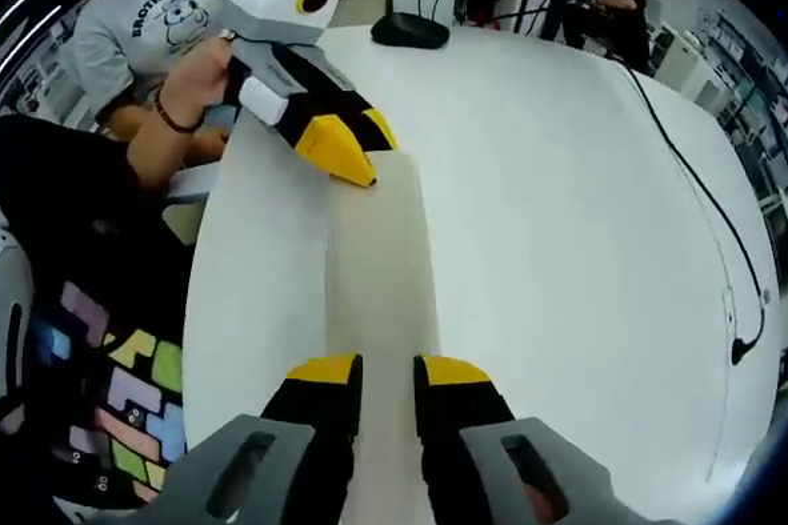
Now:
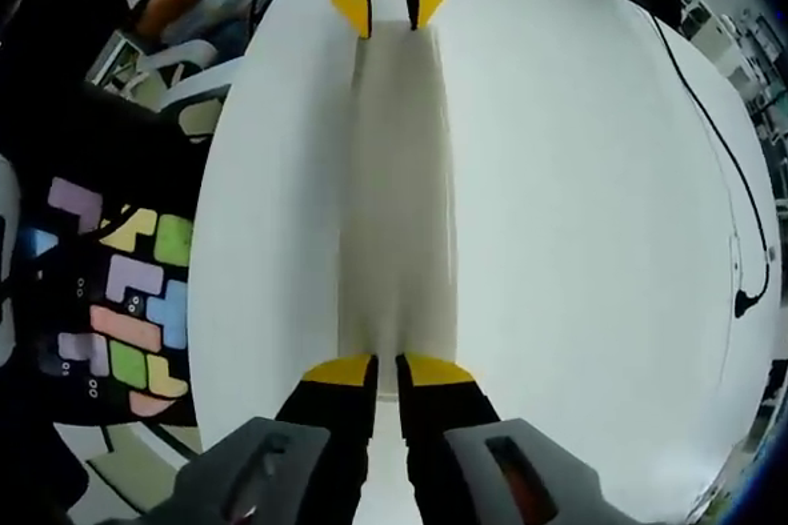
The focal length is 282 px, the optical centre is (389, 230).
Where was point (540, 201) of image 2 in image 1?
[527, 340]
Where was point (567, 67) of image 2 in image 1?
[554, 170]
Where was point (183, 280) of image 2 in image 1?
[179, 402]
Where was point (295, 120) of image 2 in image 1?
[273, 267]
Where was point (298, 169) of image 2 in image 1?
[280, 325]
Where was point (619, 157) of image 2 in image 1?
[608, 266]
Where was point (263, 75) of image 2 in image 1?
[237, 203]
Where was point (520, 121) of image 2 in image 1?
[507, 255]
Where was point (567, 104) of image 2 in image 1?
[555, 220]
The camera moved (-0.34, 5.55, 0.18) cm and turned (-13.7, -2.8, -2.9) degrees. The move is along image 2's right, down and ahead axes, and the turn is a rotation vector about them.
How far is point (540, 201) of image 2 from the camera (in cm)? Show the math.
Same point in image 1: (527, 340)
Lens distortion: too large to triangulate
Depth by eye ≈ 16.2 cm
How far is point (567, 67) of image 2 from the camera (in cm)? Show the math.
Same point in image 1: (554, 170)
Lens distortion: too large to triangulate
Depth by eye ≈ 18.5 cm
